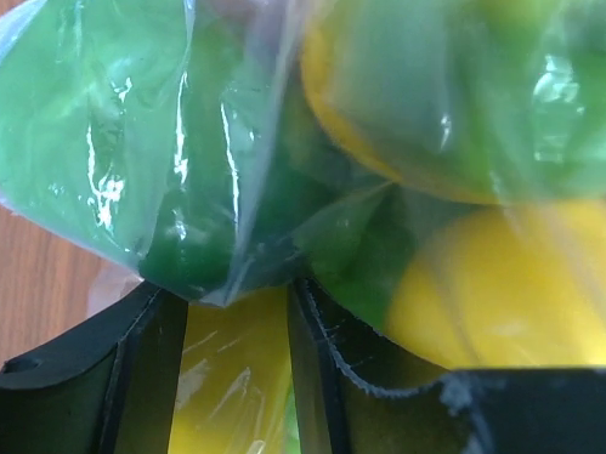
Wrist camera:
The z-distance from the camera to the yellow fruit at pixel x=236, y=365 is fifteen centimetres.
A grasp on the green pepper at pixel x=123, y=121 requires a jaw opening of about nine centimetres.
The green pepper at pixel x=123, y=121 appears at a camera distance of twelve centimetres.
